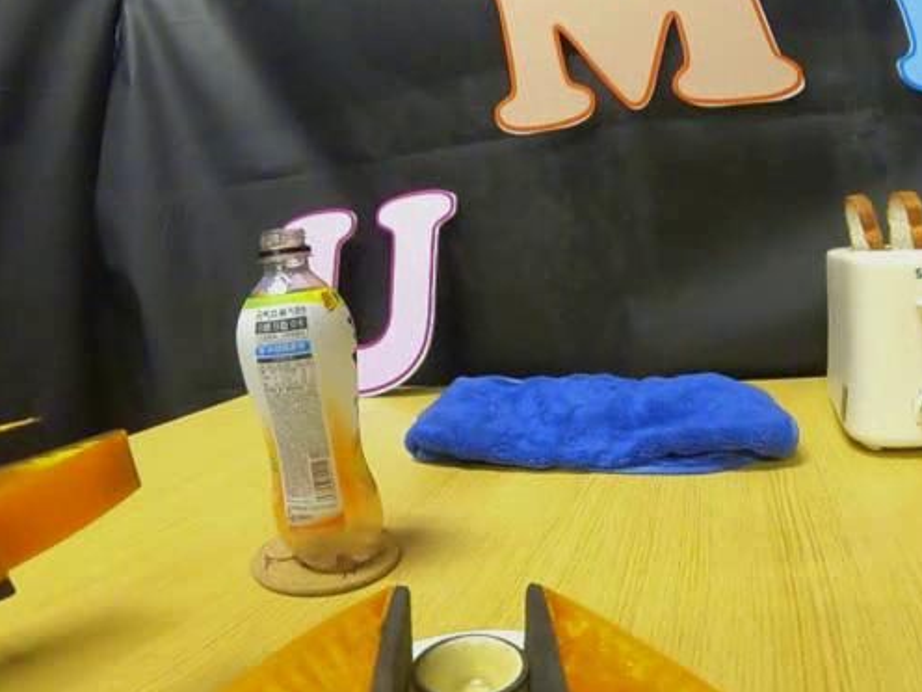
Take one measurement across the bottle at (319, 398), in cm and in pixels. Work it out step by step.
True size ≈ 5.5 cm
Opposite edges: (253, 408), (356, 393)
Size in the image = √((356 − 253)² + (408 − 393)²) = 104 px
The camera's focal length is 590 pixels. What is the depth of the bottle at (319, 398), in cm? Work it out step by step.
Distance = focal length × true size ÷ size in the image = 590 × 5.5 ÷ 104 = 31.2 cm
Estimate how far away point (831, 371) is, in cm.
51.4
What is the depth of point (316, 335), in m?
0.292
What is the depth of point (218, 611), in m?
0.270
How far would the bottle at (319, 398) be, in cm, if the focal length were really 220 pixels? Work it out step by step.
Distance = focal length × true size ÷ size in the image = 220 × 5.5 ÷ 104 = 11.6 cm
